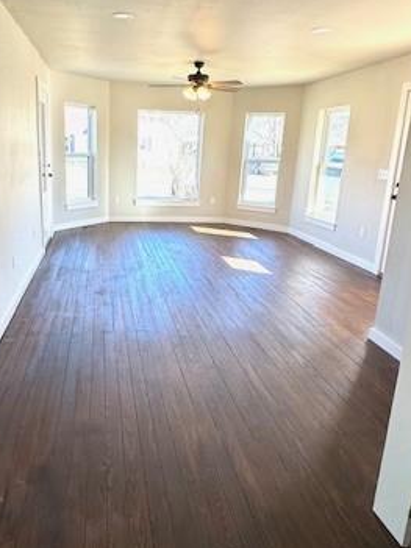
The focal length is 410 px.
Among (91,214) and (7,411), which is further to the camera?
(91,214)

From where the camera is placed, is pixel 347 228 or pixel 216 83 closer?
pixel 216 83

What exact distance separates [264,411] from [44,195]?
396 cm

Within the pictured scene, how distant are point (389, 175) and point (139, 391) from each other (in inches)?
158

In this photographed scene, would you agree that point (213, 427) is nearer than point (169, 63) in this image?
Yes

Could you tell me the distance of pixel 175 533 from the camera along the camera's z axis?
165 centimetres

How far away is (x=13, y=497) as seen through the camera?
1.68 m

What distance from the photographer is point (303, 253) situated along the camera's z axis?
609 cm

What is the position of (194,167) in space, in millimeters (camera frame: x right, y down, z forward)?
(-247, -2011, 7567)

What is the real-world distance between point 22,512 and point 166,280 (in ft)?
9.82

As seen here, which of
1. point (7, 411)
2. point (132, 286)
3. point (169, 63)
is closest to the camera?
point (7, 411)

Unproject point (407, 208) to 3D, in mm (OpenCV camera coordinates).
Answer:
(1394, -485, 3107)

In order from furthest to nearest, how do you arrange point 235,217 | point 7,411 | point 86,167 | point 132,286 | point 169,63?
point 235,217, point 86,167, point 169,63, point 132,286, point 7,411

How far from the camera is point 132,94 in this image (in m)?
6.78

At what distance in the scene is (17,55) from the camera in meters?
3.35

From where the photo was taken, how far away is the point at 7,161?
9.98ft

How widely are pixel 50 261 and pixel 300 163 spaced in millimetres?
4373

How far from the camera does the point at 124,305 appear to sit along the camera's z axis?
3683mm

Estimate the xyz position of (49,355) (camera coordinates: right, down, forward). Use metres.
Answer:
(-1.09, 0.55, 2.75)

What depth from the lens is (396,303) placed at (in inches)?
127

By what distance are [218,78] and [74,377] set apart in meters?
5.06

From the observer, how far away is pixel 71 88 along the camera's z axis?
5877 mm

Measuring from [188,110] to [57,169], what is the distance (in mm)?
2627
